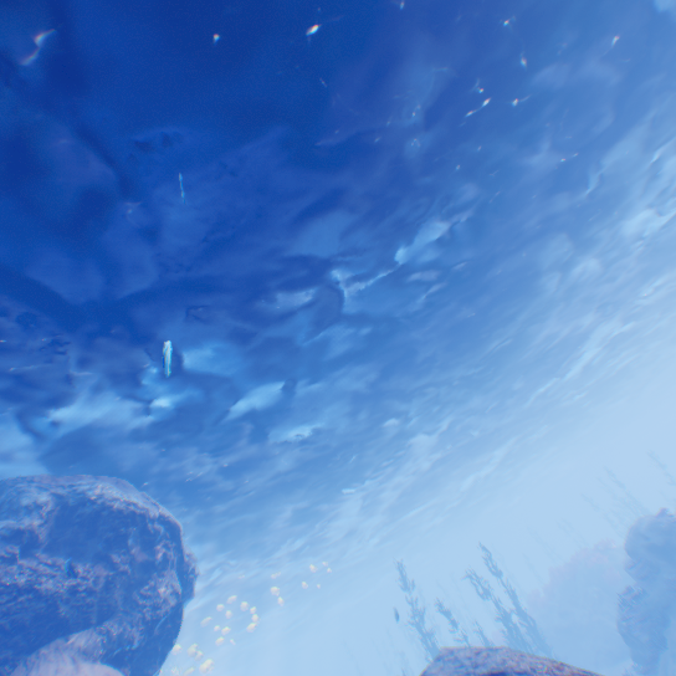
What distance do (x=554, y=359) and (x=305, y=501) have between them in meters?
16.2

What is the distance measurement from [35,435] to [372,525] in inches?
1084

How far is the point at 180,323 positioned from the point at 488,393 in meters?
18.1

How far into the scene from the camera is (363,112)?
7393mm

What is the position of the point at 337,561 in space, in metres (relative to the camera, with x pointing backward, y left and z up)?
(-35.56, 0.09, -19.54)

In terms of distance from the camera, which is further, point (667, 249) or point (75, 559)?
point (667, 249)

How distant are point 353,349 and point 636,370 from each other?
3517 cm

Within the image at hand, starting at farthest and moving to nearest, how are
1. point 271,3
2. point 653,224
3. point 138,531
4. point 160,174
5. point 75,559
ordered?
point 653,224 > point 138,531 > point 75,559 > point 160,174 > point 271,3

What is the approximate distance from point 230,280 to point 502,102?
7.18m

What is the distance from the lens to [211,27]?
5.46 metres

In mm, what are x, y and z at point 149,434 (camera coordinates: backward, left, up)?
(-11264, 5361, -2727)

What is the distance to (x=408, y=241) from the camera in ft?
34.5

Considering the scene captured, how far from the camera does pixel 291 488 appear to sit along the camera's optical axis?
19.0m

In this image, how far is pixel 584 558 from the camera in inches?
1101

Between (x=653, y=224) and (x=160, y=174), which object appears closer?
(x=160, y=174)

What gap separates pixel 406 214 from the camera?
9.78m

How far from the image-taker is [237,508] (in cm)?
1777

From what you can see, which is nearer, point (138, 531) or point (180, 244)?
point (180, 244)

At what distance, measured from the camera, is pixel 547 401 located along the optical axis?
96.9 ft

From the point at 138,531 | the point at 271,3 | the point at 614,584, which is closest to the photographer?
the point at 271,3

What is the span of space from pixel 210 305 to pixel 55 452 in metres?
5.77

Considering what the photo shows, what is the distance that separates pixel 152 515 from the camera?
1042 centimetres

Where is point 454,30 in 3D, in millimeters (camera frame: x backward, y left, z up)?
(-7080, -2099, 5573)
